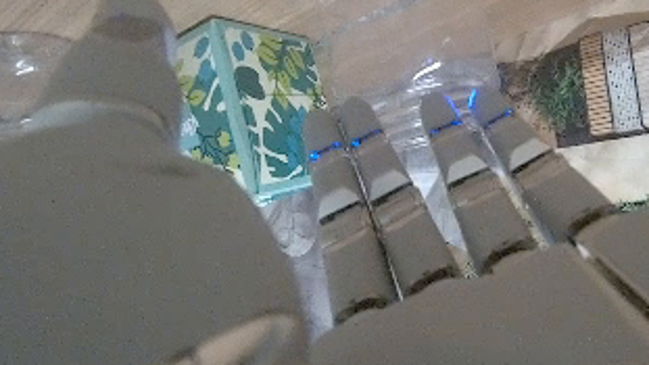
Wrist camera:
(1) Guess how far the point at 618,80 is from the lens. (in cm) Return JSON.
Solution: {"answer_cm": 50.9}
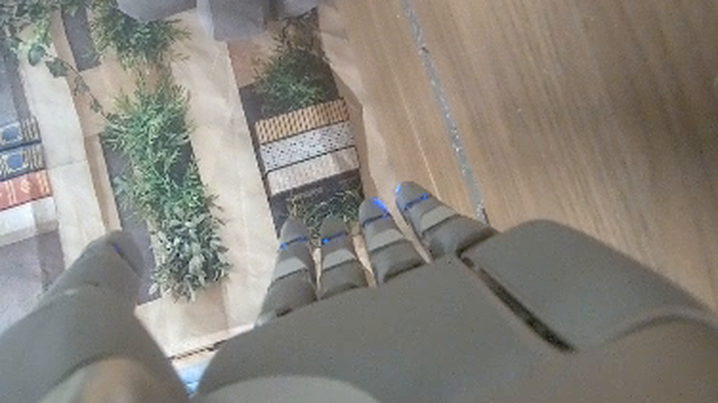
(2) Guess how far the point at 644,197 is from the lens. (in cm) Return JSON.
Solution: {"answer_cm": 14.6}
